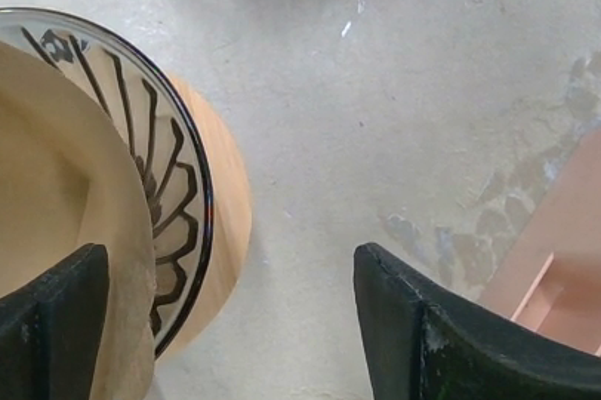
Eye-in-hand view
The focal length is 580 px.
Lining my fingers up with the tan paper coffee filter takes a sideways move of 50 mm left.
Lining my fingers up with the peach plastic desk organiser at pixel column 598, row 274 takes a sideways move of 156 mm right.
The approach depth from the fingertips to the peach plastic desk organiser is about 45 mm.
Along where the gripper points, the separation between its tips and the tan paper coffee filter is 20 mm.
